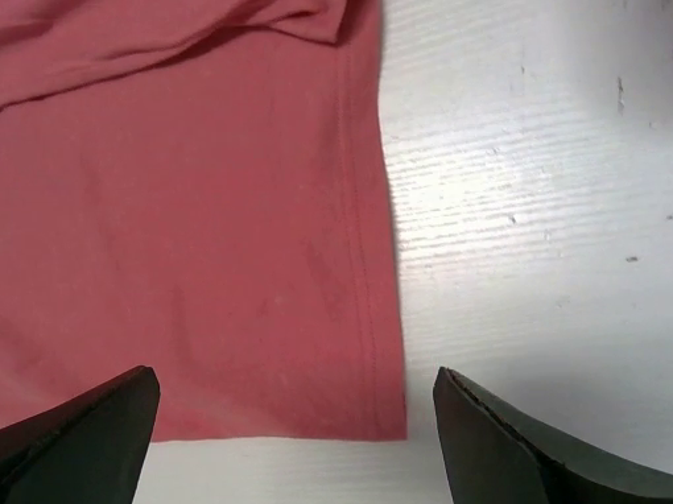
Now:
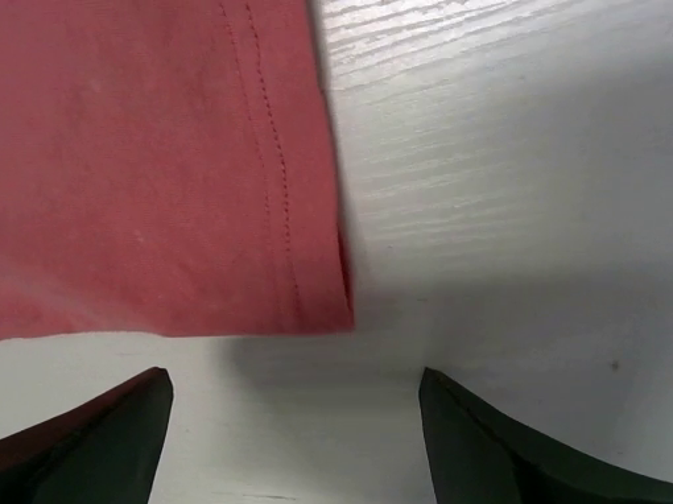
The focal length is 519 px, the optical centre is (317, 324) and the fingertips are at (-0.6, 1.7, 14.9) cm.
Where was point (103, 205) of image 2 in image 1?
[264, 361]
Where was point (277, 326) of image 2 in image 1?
[363, 435]
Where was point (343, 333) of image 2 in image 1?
[401, 440]
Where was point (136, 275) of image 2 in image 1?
[280, 401]
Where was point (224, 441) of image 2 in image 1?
out of view
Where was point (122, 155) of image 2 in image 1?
[283, 335]
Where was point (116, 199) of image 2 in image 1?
[274, 358]
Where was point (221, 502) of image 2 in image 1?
out of view
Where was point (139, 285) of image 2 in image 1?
[280, 408]
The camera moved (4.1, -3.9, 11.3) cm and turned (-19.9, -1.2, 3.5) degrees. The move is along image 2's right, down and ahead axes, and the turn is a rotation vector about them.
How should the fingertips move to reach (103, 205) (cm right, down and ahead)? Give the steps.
Same point in image 1: (264, 361)
Lens distortion: small
Without the rotation = (264, 361) rotated by (19.9, 1.2, -3.5) degrees = (270, 180)
Disparity in x = 270 - 103 = 167 px
Pixels from centre = 270 - 317 = -47 px
Depth = (focal length * move right - pixels from centre * move ahead) / disparity = (519 * 4.1 - (-47) * 11.3) / 167 = (2127.9 - (-531.1)) / 167 = 2659 / 167 = 15.9 cm
Right of the camera = (x - centre x) * depth / focal length = (103 - 317) * 15.9 / 519 = -6.6 cm
Down from the camera = (y - centre y) * depth / focal length = (205 - 324) * 15.9 / 519 = -3.6 cm
Offset = (right, down, depth) - fingertips = (-6.6, -3.6, 15.9) - (-0.6, 1.7, 14.9) = (-6.0, -5.3, 1.0) cm
If I closed now, would that point be between the fingertips? no
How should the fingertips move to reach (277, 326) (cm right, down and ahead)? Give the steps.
Same point in image 1: (363, 435)
Lens distortion: small
Without the rotation = (363, 435) rotated by (19.9, 1.2, -3.5) degrees = (375, 249)
Disparity in x = 375 - 277 = 98 px
Pixels from centre = 375 - 317 = 58 px
Depth = (focal length * move right - pixels from centre * move ahead) / disparity = (519 * 4.1 - 58 * 11.3) / 98 = (2127.9 - 655.4) / 98 = 1472.5 / 98 = 15.0 cm
Right of the camera = (x - centre x) * depth / focal length = (277 - 317) * 15.0 / 519 = -1.2 cm
Down from the camera = (y - centre y) * depth / focal length = (326 - 324) * 15.0 / 519 = 0.1 cm
Offset = (right, down, depth) - fingertips = (-1.2, 0.1, 15.0) - (-0.6, 1.7, 14.9) = (-0.6, -1.6, 0.1) cm
If I closed now, would that point be between the fingertips? maybe
